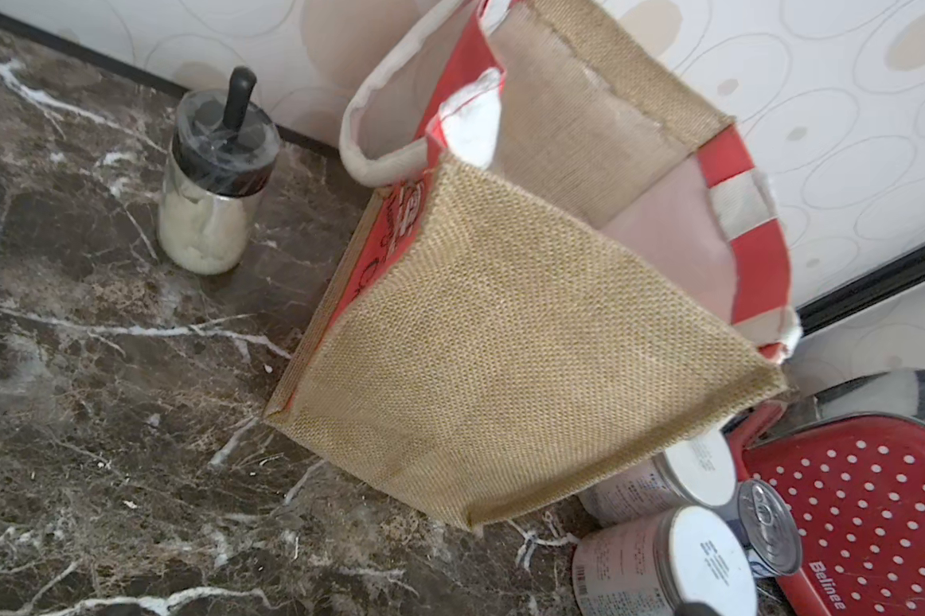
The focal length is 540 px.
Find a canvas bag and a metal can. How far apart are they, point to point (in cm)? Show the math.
Canvas bag: pixel (509, 357), depth: about 27.5 cm
Metal can: pixel (690, 473), depth: about 40.8 cm
Difference in the image plane: about 18.7 cm
Depth difference = 40.8 - 27.5 = 13.3 cm
Total distance = sqrt(difference in the image plane^2 + depth difference^2) = sqrt(18.7^2 + 13.3^2) = 22.9 cm
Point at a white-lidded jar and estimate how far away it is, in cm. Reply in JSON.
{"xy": [669, 559], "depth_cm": 36.4}
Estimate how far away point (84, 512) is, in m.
0.301
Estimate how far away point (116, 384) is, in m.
0.339
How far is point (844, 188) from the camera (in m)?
0.620
